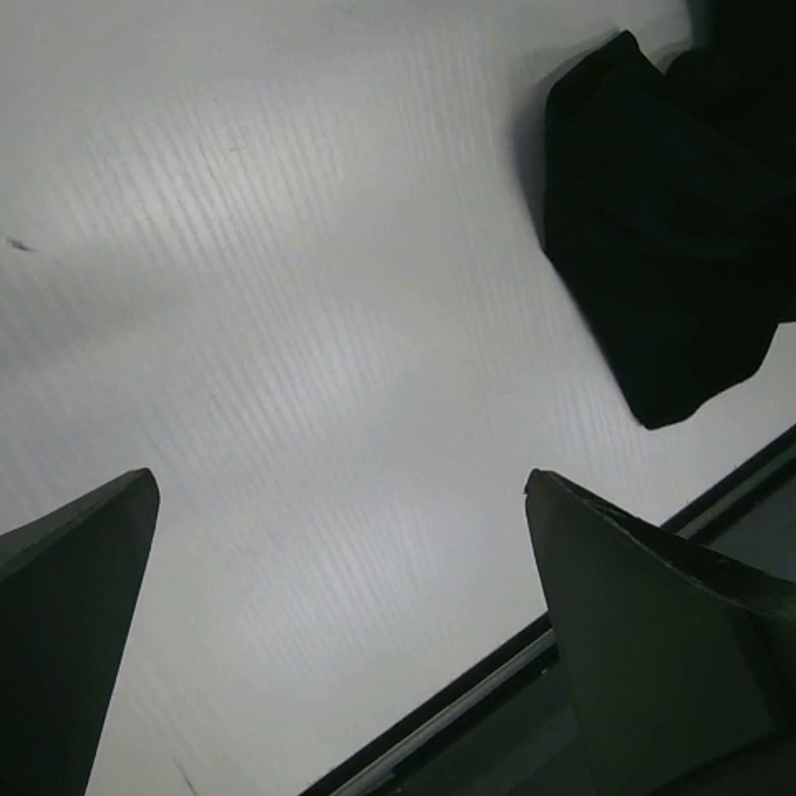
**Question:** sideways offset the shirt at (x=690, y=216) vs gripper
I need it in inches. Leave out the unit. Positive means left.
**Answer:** -6.0

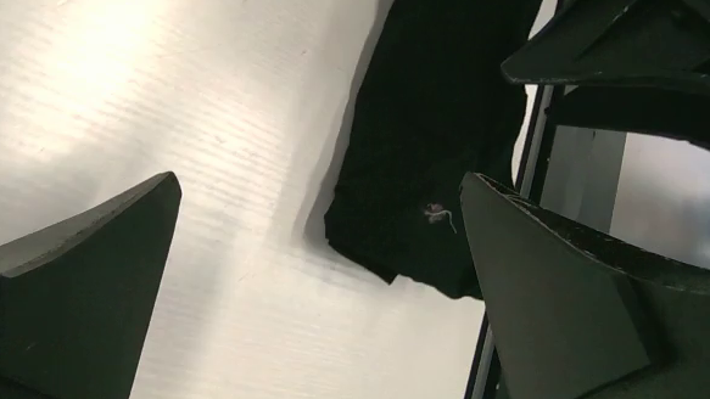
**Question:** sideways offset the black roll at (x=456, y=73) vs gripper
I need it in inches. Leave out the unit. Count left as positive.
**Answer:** -3.1

